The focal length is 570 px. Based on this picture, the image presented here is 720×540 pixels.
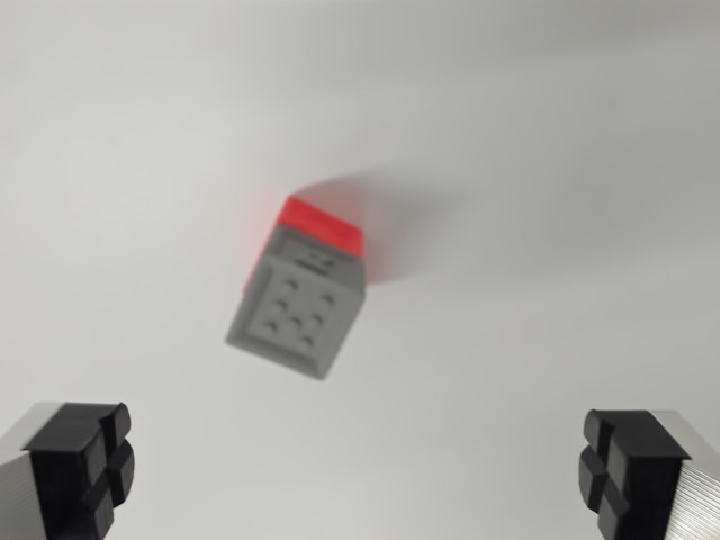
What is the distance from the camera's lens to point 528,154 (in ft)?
1.193

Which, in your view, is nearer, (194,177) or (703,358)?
(194,177)

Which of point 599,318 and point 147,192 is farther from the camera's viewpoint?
point 599,318

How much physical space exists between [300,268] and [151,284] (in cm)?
16.5

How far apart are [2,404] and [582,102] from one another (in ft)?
1.497

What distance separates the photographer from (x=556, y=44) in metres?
0.341

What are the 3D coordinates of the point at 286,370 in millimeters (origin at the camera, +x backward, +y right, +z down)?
(-418, -60, 73)

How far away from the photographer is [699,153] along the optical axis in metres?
0.364

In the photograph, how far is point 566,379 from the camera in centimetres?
42.2

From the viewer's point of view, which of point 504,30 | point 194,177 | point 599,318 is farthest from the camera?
point 599,318

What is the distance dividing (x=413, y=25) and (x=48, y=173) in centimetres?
24.6

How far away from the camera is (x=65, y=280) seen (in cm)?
39.2

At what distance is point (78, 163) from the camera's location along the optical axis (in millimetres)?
364

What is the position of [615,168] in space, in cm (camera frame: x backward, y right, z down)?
(-36.7, 15.8, -6.6)

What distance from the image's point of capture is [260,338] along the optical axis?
0.290 meters

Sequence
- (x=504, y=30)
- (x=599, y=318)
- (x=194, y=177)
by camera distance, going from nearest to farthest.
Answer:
(x=504, y=30), (x=194, y=177), (x=599, y=318)

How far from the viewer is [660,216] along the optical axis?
14.90 inches

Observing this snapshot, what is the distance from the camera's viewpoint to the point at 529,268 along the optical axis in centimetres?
39.1

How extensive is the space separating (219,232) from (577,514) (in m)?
0.360

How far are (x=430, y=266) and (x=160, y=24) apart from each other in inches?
8.79

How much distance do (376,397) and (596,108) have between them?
248 millimetres

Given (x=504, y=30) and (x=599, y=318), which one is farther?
(x=599, y=318)

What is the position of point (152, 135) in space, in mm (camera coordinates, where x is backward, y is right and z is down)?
(-359, -135, -85)
